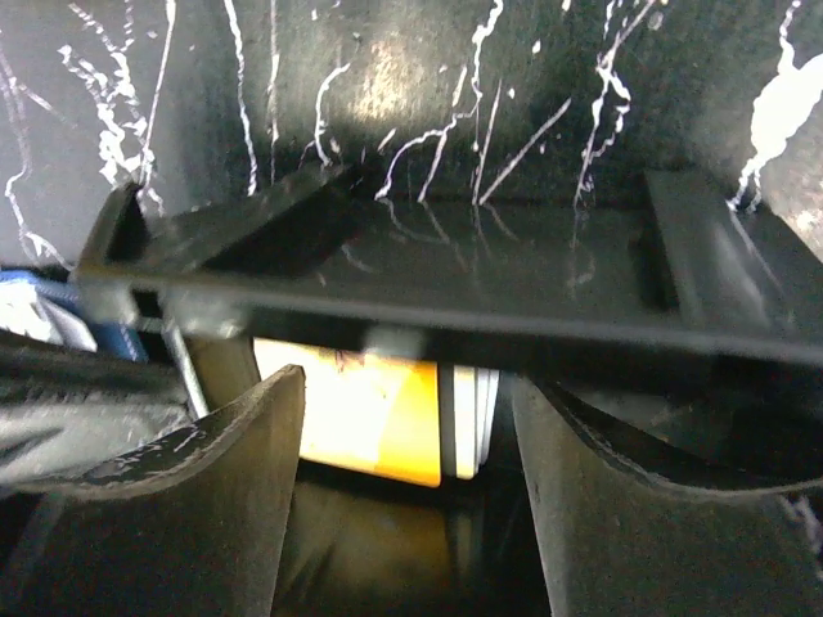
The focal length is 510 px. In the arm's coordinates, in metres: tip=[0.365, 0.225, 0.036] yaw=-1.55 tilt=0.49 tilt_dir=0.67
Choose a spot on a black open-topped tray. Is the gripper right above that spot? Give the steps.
Black open-topped tray: at (666, 292)
Going straight down, the gripper lands at: (410, 379)
Gap right in the picture ≈ 0.057 m
Gap up in the picture ≈ 0.052 m
Picture right, in the arm's axes = (cos(yaw), sin(yaw)) = (cos(-1.55), sin(-1.55)) = (0.021, -1.000)
Picture up, in the arm's axes = (-sin(yaw), cos(yaw)) = (1.000, 0.021)
Move = gap right · picture right + gap up · picture up = 0.057 · (0.021, -1.000) + 0.052 · (1.000, 0.021) = (0.053, -0.056) m
Goal = tip + move = (0.365, 0.225) + (0.053, -0.056) = (0.418, 0.169) m
Distance to move = √(0.053² + (-0.056)²) = 0.077 m
Lined up (within 0.02 m)? 0.077 ≥ 0.02, so no
